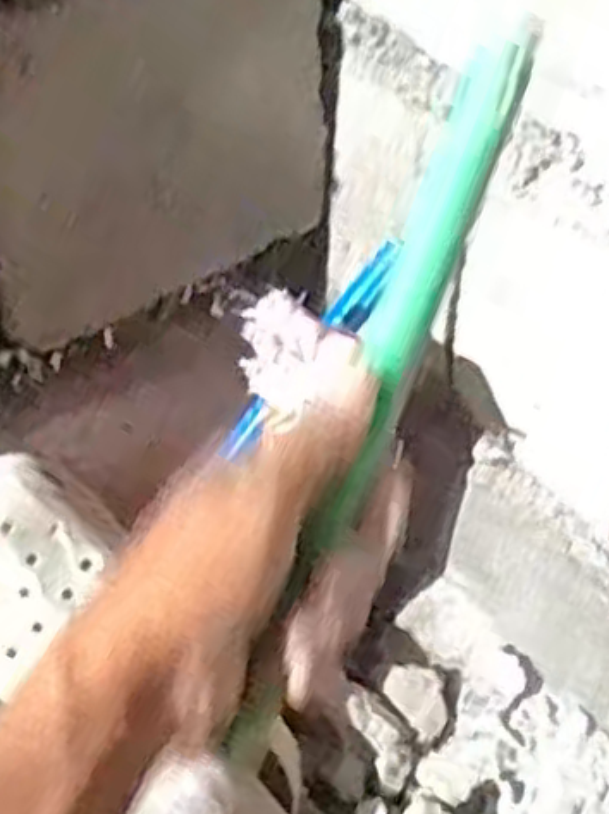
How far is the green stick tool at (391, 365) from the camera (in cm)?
38.2
